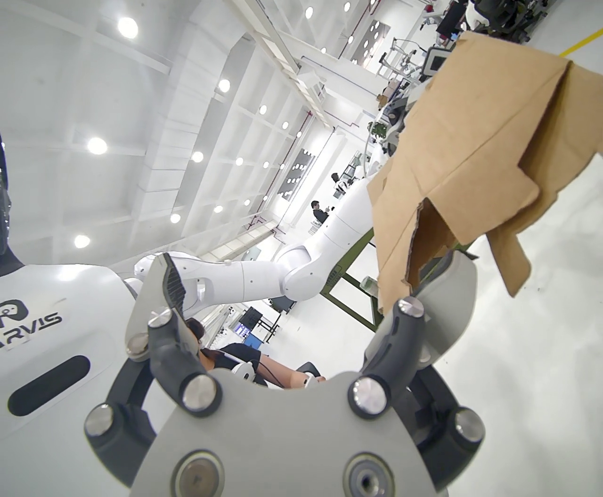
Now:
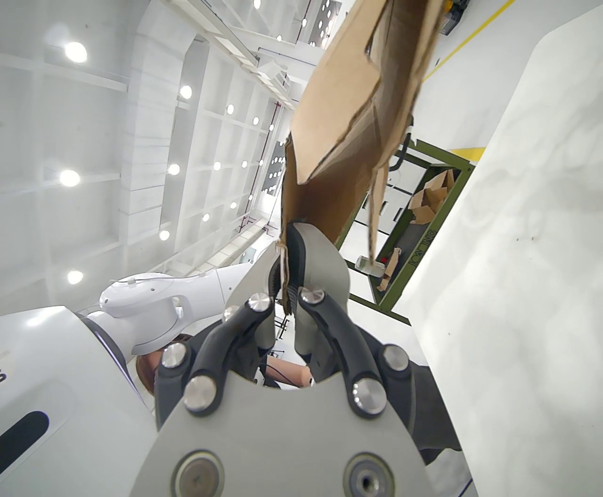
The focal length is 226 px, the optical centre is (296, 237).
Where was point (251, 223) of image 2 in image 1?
[261, 223]
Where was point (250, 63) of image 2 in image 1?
[291, 70]
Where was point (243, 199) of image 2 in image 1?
[257, 198]
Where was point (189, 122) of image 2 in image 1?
[221, 114]
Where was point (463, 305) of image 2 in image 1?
[464, 338]
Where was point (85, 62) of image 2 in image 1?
[134, 39]
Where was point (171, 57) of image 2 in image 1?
[217, 50]
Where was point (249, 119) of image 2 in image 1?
[279, 122]
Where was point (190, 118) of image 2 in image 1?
[223, 111]
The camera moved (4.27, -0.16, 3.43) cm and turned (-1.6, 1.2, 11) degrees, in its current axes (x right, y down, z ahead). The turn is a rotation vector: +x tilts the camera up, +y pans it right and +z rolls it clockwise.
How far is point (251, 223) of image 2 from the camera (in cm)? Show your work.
Match in image 1: (261, 223)
Lens distortion: small
With the camera's turn undone = (261, 223) rotated by (1.6, -1.2, -11) degrees = (253, 224)
Parallax in x = 253 − 251 = 2 px, too small to triangulate
Depth ≈ 618.6 cm
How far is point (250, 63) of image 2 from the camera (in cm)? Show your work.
Match in image 1: (291, 70)
Lens distortion: small
With the camera's turn undone = (291, 70) rotated by (1.6, -1.2, -11) degrees = (253, 64)
Parallax in x = 253 − 250 = 3 px, too small to triangulate
Depth ≈ 394.4 cm
